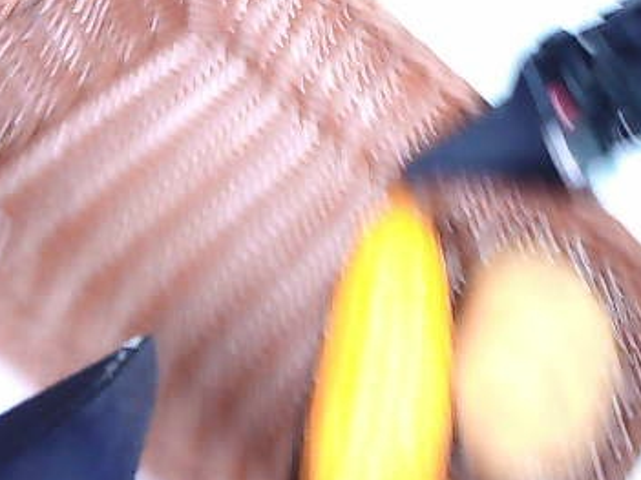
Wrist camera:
[request] If this photo were printed as a transparency, would the smooth tan potato appear on the left or right when viewed face-down? Answer in JSON.
[reply] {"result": "left"}
[request] Looking through the camera, which side of the bumpy orange-yellow corn does the smooth tan potato not sit on, right or left? Answer in JSON.
[reply] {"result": "left"}
